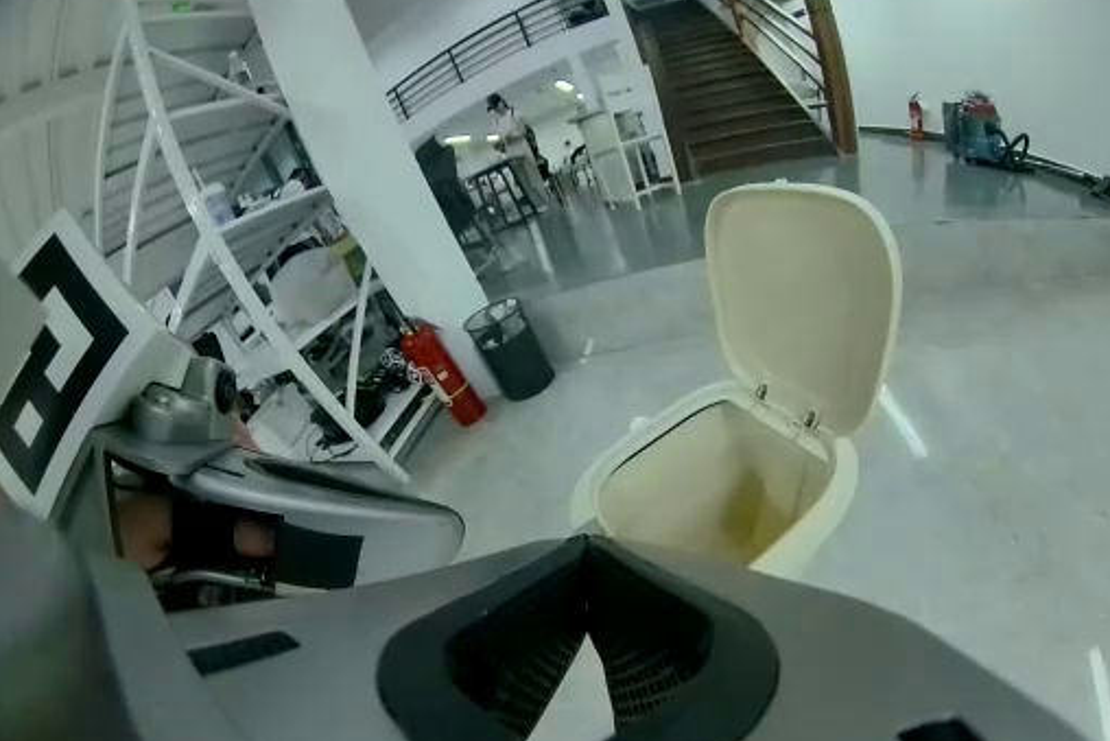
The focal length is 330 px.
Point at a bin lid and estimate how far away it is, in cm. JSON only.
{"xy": [803, 261], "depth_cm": 23.3}
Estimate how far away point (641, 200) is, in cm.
224.7
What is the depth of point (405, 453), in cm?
123.1
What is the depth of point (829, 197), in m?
0.18
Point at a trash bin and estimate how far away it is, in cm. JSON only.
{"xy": [501, 335], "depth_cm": 116.3}
